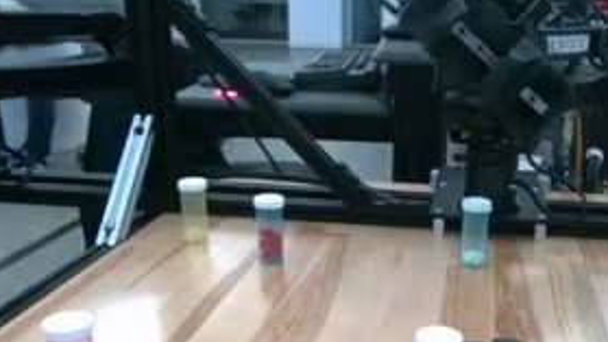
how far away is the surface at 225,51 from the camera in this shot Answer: 80.2 cm
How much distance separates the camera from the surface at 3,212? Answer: 103.5 cm
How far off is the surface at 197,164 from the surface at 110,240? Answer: 15.9 cm
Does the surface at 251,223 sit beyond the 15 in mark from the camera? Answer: yes
